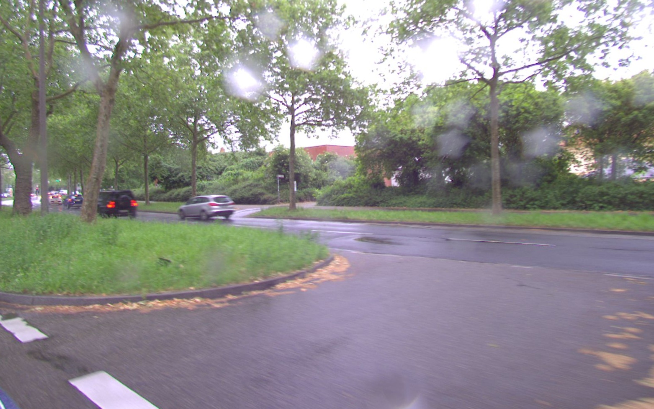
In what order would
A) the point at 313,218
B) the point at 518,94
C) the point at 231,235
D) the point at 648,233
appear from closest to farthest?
the point at 231,235 < the point at 648,233 < the point at 313,218 < the point at 518,94

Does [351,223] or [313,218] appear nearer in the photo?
[351,223]

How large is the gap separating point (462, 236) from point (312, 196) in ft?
86.8

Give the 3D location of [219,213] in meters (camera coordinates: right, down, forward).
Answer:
(-6.10, 0.47, 23.73)

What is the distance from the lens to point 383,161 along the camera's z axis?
101 feet

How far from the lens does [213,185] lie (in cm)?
4963

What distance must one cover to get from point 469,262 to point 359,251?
10.8ft

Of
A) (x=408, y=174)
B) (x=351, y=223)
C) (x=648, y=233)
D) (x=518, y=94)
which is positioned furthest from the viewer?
(x=408, y=174)

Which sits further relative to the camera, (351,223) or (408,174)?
(408,174)

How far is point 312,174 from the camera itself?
136ft

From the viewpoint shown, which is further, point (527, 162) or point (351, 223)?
point (527, 162)

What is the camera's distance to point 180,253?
25.0ft

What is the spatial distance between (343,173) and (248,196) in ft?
37.0

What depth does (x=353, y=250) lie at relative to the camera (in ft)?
39.2

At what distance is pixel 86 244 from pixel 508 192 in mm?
21224

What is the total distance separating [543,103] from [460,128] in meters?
4.25

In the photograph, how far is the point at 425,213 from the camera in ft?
68.8

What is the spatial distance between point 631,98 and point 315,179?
28641 millimetres

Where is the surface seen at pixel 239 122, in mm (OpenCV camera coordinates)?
(-6991, -6351, 33126)

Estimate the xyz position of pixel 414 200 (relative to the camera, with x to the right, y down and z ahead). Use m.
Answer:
(5.86, -0.25, 28.04)

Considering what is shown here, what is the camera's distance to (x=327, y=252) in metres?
9.50

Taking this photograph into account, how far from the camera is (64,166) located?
227 ft

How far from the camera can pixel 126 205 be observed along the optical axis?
24810 millimetres
